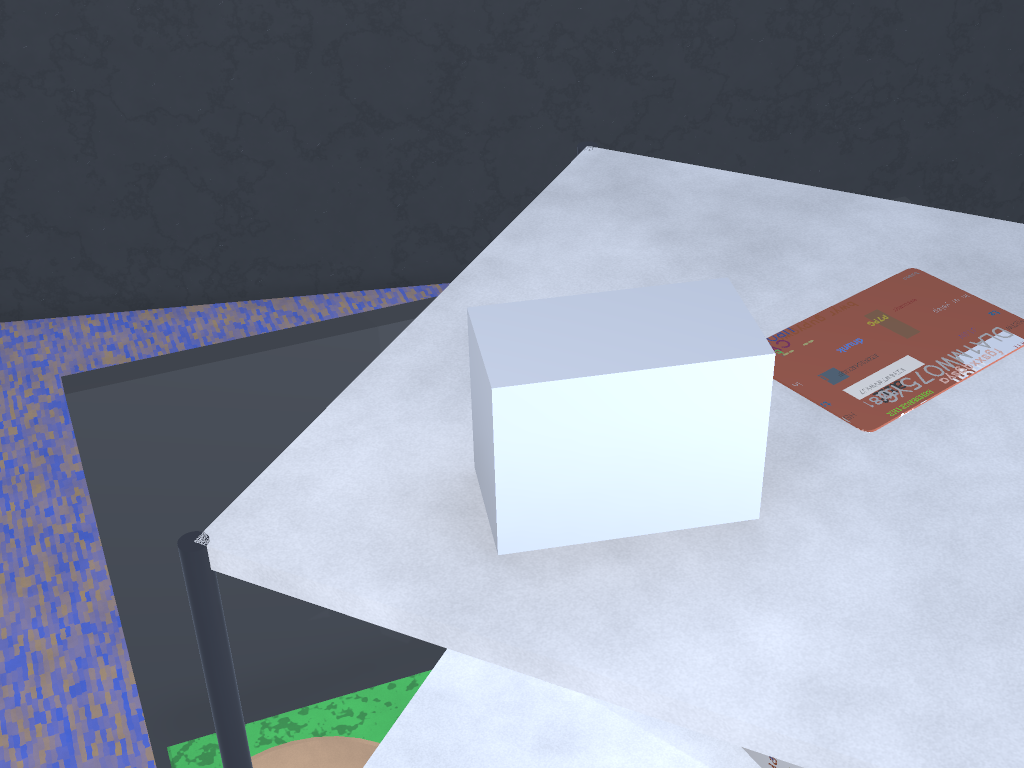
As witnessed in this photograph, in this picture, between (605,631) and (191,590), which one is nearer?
(605,631)

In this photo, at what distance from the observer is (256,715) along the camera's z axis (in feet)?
3.284

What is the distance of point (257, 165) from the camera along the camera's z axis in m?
2.945

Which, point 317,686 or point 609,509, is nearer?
point 609,509

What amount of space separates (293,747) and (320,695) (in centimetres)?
15.5

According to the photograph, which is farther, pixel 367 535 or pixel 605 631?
pixel 367 535

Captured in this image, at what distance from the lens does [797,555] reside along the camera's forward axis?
0.365m

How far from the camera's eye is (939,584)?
35.5 cm

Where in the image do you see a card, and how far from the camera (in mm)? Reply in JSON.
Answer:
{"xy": [892, 348], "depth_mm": 443}

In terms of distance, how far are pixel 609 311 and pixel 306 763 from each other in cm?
57.9

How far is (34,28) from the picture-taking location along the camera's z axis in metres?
2.724

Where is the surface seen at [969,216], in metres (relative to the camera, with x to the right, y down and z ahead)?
(0.167, -0.061, 0.515)

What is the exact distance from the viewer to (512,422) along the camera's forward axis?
0.344 m

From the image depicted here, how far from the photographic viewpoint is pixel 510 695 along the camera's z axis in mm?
537

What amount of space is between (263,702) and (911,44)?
243.3 cm

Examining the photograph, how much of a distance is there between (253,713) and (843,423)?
68.7 centimetres

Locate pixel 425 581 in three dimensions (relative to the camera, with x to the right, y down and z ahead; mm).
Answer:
(-22, 50, 360)

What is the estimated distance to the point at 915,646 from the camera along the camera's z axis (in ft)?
1.106
